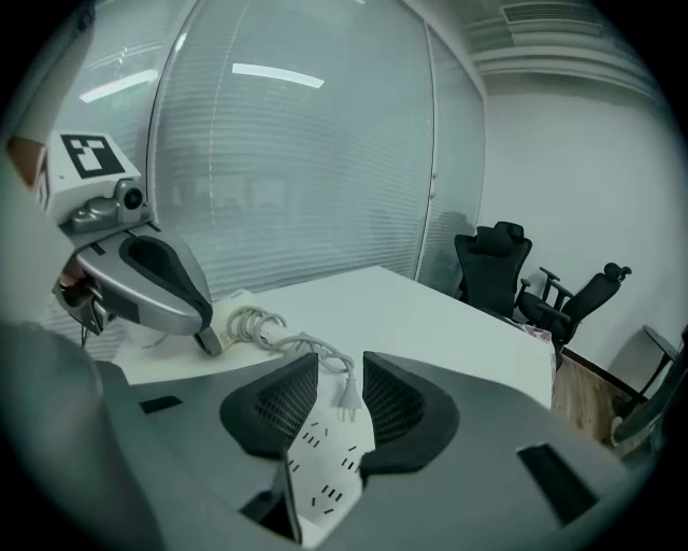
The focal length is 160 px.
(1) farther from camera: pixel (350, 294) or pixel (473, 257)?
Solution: Pixel (473, 257).
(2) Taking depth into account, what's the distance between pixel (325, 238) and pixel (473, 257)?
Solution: About 896 mm.
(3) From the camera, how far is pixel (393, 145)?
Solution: About 520 mm.
